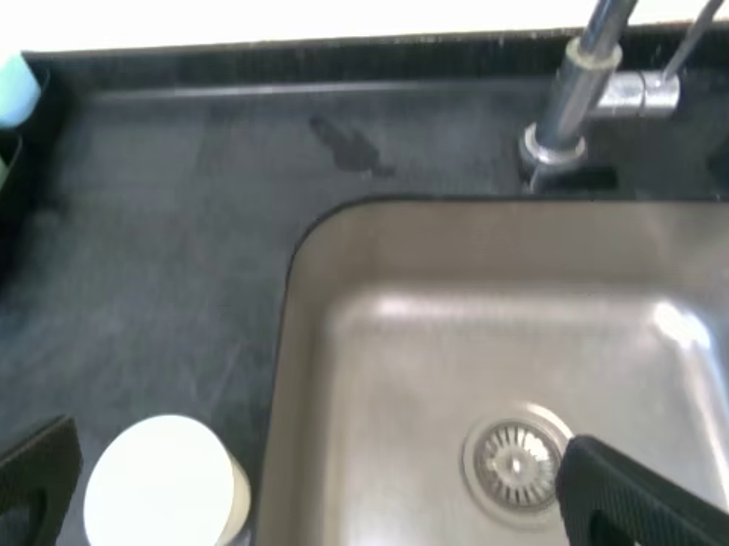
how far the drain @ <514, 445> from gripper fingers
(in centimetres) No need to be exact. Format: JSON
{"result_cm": 43}
